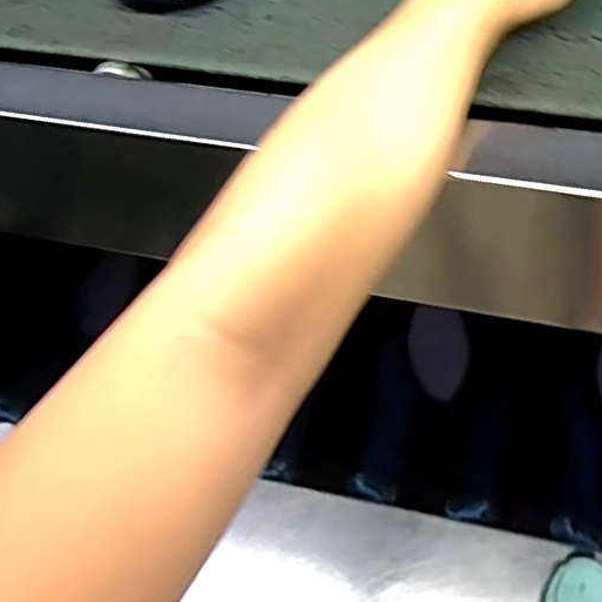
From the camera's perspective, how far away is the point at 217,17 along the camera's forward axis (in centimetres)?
39.5

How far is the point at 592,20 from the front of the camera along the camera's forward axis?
1.189 ft

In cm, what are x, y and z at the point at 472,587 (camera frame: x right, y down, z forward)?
(14.3, 22.4, 60.4)

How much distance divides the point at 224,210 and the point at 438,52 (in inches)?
4.62

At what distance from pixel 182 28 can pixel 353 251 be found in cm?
21.8

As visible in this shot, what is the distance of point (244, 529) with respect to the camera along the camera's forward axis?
65.4cm

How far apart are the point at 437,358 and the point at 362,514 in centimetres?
19.5

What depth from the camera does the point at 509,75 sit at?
33.5cm

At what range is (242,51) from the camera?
373 mm

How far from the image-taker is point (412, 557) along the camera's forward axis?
619 mm

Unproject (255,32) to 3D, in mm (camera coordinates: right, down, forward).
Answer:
(-25, -153, 382)

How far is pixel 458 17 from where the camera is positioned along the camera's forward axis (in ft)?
0.953

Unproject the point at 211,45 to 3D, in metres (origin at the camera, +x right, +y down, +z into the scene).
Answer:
(-0.048, -0.144, 0.381)

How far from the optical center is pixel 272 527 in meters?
0.652

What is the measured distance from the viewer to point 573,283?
724 millimetres
